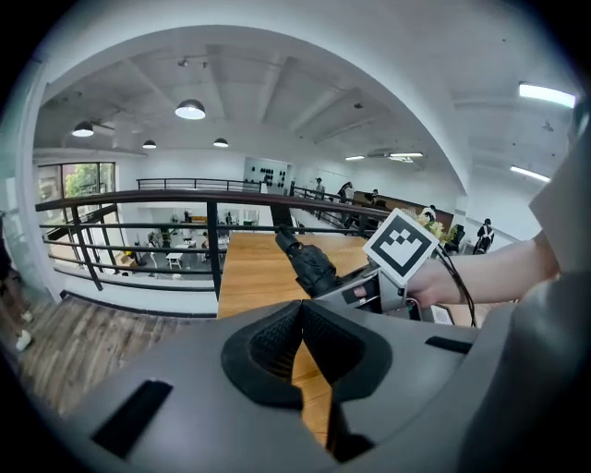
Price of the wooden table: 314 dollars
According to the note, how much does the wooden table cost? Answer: The wooden table costs 314 dollars.
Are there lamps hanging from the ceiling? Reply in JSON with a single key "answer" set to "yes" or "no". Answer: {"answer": "yes"}
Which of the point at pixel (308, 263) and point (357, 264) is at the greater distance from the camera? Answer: Point (357, 264).
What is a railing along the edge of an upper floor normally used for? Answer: It is normally used to keep people from falling over the edge.
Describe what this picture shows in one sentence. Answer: A wide fisheye view from behind a gripper with dark jaws shows a wooden surface, a person's arm by a device with a black-and-white square marker, and a railing overlooking a large white indoor space with people in the background.
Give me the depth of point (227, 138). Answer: 4.96 meters.
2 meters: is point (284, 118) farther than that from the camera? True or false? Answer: True.
